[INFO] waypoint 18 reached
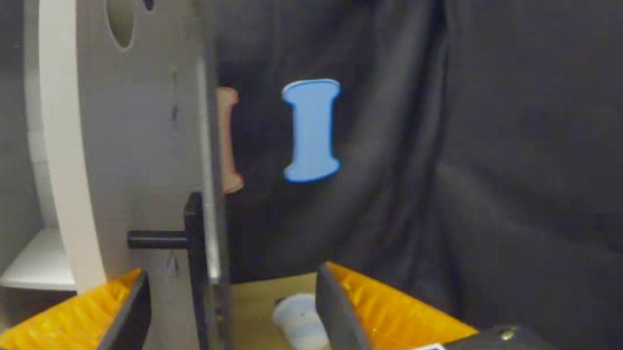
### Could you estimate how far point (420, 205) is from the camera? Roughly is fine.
1207 mm

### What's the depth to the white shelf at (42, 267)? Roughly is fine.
495 mm

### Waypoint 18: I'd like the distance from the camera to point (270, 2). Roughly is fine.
874 mm

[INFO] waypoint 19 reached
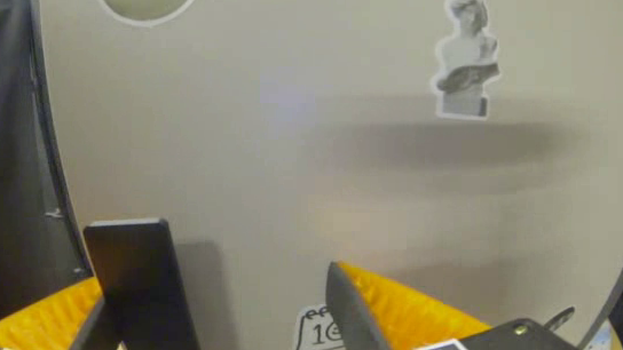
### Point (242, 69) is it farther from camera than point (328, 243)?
no

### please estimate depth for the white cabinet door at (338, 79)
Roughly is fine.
130 mm

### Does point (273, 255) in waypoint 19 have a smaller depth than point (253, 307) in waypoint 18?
yes

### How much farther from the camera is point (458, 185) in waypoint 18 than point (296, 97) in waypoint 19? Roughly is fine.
950 mm

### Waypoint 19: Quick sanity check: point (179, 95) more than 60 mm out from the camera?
yes

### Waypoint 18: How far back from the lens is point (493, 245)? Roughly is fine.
947 mm

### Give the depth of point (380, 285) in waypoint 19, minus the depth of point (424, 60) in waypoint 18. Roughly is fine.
-937 mm

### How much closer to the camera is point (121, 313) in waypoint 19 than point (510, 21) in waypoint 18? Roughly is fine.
703 mm

